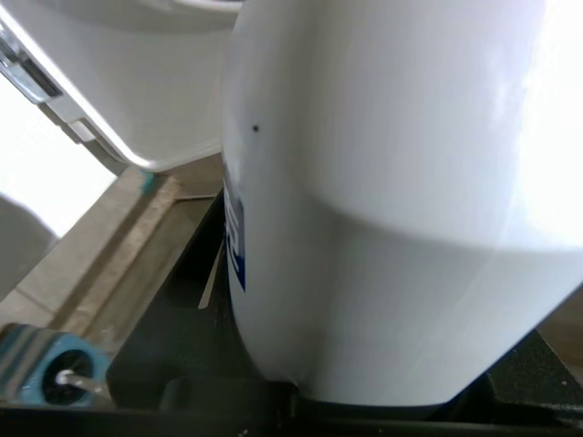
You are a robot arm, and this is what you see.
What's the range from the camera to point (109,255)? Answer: 0.749 metres.
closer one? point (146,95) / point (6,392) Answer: Point (146,95).
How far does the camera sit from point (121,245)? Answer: 0.758 metres.
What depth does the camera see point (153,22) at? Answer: 0.232 metres.
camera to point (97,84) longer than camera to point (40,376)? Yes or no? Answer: No.
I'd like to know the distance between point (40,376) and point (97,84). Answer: 0.448 metres.
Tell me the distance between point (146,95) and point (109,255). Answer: 0.557 metres.
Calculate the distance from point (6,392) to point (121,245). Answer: 0.304 metres.
